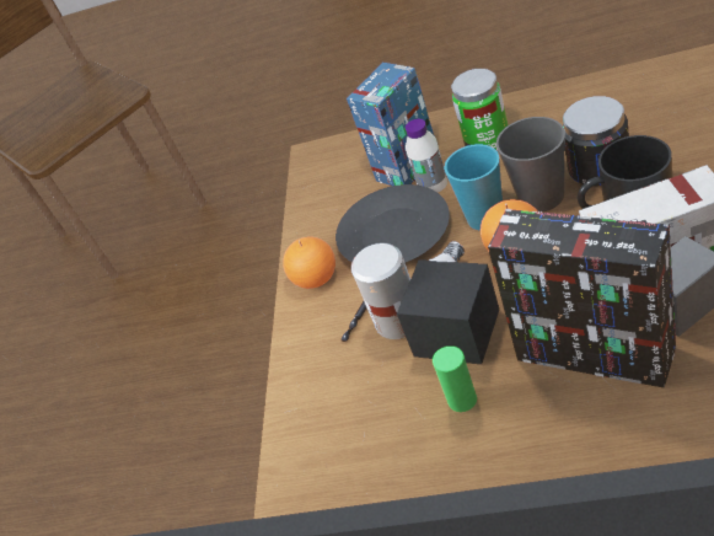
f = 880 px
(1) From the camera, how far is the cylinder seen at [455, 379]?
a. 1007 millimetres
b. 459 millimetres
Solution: a
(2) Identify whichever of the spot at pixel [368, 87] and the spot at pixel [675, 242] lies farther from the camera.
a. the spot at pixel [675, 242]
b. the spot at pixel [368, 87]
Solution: b
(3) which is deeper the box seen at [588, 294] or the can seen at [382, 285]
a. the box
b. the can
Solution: b
